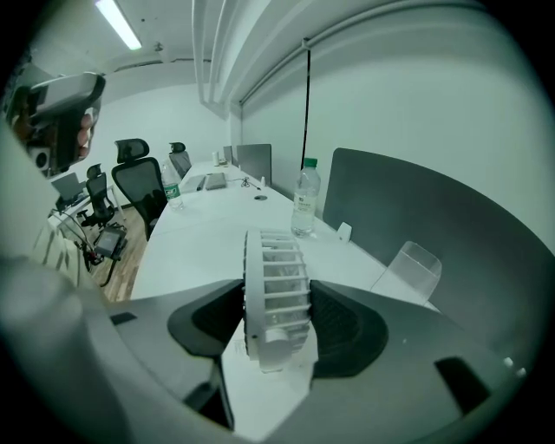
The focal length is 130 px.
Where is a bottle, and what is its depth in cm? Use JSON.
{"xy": [307, 190], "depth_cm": 31.1}
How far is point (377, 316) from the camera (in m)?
0.037
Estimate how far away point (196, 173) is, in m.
1.254
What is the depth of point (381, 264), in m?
0.274
